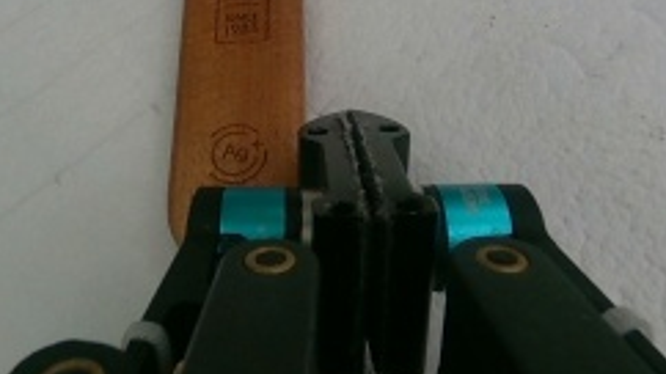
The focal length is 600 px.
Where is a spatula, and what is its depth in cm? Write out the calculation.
Position in the image: (240, 61)
Edges: (183, 46), (301, 56)
Span in the image = sqrt((301 - 183)^2 + (56 - 46)^2) = 118 px
Actual span: about 2.3 cm
Depth = focal length * actual span / span in the image = 600 * 2.3 / 118 = 11.7 cm
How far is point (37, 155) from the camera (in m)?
0.121
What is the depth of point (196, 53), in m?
0.117
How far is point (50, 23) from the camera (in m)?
0.135
